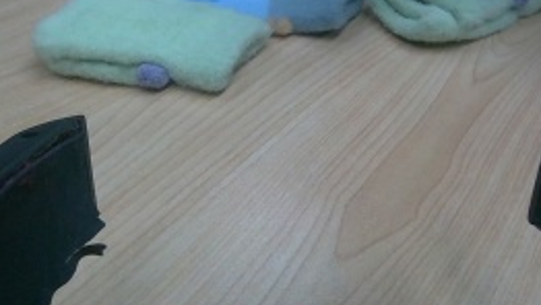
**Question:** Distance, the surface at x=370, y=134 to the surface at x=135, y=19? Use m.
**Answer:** 0.138

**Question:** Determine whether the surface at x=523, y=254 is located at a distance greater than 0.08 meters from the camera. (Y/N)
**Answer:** Y

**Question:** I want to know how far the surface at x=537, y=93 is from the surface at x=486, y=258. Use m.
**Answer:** 0.108

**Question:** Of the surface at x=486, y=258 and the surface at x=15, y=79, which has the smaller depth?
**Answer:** surface at x=486, y=258

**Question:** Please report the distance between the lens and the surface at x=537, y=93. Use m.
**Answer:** 0.214

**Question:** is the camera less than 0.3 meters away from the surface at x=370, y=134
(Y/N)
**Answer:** Y

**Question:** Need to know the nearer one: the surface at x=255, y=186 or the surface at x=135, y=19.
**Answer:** surface at x=255, y=186

